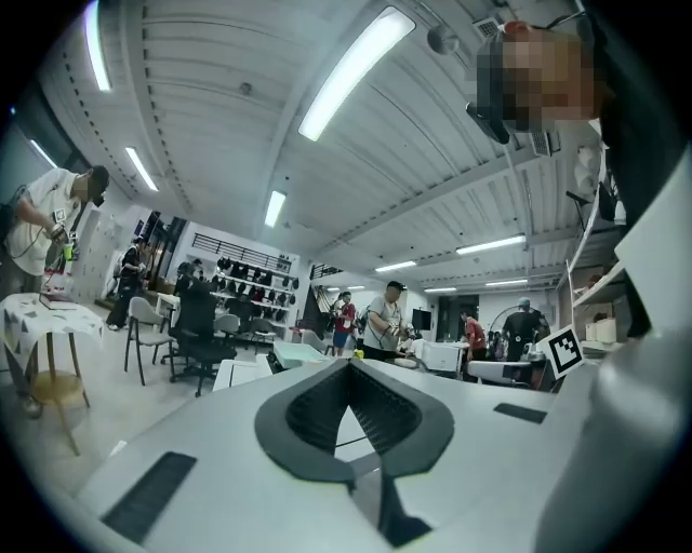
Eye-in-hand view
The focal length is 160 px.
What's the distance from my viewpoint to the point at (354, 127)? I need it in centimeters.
136.4 centimeters
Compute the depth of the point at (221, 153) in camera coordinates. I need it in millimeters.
1657 millimeters
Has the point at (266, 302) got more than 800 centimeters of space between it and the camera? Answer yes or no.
no
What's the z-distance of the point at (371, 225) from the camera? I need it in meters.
2.981 meters
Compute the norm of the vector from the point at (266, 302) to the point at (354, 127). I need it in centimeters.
367.9 centimeters
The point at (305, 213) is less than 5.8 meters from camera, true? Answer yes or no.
yes
